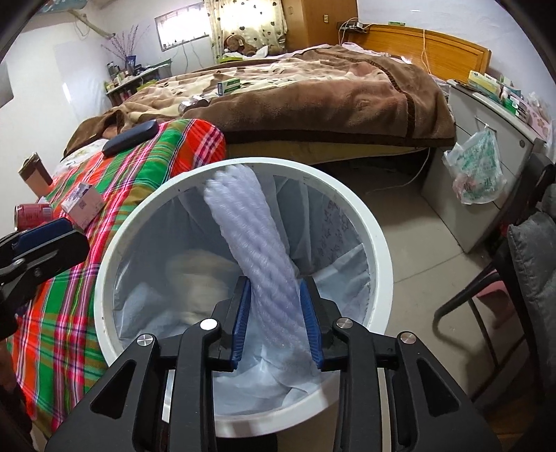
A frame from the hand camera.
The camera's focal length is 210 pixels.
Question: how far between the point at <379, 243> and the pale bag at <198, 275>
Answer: about 7.7 inches

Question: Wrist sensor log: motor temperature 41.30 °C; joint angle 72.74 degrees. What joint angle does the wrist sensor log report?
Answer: The reported joint angle is 72.74 degrees.

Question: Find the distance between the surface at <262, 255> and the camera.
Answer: about 4.3 inches

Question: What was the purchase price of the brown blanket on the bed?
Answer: The price of the blanket cannot be determined from the photo.

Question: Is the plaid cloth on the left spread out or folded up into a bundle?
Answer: The plaid cloth is spread out over a surface.

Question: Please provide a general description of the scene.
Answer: The photo shows a furnished room in which a round, white-rimmed object with a translucent interior dominates the foreground, together with a blurred bluish-grey item and dark gripper parts. A bed with a brown blanket lies behind it, and a surface covered with a red and green plaid cloth is on the left. A cabinet and part of a dark chair are visible on the right.

